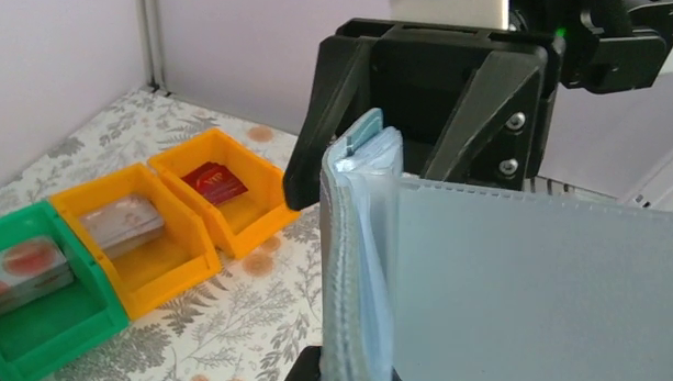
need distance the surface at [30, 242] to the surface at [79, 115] 0.300 metres
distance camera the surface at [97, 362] 0.498 metres
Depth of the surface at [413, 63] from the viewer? 0.200 metres
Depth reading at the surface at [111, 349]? 0.511 metres
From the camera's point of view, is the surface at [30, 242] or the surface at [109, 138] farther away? the surface at [109, 138]
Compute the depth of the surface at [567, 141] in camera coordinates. 0.799 metres
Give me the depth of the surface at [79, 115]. 0.779 metres
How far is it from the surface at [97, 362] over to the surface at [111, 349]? 0.019 metres
